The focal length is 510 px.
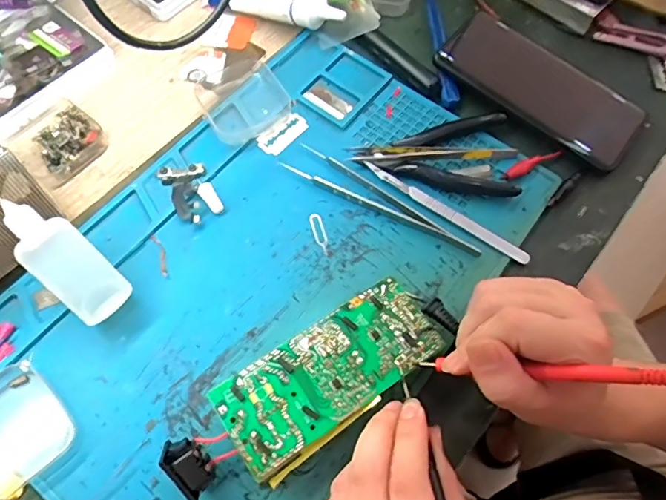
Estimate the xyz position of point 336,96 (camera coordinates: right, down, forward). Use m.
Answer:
(0.003, -0.126, 0.414)

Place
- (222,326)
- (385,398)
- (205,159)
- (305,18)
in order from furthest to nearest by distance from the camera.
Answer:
1. (305,18)
2. (205,159)
3. (222,326)
4. (385,398)

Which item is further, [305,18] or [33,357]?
[305,18]

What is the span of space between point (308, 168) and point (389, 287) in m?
0.117

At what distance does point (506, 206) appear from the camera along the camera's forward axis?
1.221 feet

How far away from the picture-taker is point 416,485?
0.782 feet

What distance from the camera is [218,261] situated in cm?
35.2

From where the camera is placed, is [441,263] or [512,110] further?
[512,110]

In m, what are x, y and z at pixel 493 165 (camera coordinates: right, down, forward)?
(0.123, -0.065, 0.388)

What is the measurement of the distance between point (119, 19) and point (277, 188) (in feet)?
0.783

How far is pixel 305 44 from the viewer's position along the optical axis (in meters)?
0.436

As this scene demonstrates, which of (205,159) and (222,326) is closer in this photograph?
(222,326)

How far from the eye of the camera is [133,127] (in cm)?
40.1

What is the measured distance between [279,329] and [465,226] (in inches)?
5.89

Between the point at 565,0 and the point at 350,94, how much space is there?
0.212 metres

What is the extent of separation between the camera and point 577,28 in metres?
0.451

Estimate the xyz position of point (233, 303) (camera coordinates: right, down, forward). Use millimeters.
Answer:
(-67, 35, 338)

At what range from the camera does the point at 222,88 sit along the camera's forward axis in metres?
0.415

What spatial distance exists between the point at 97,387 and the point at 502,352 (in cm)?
23.9

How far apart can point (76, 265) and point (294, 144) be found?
0.176 m

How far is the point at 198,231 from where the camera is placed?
0.359 metres

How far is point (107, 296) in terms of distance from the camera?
317 millimetres

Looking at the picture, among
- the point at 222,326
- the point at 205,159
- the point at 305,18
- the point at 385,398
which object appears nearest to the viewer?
the point at 385,398
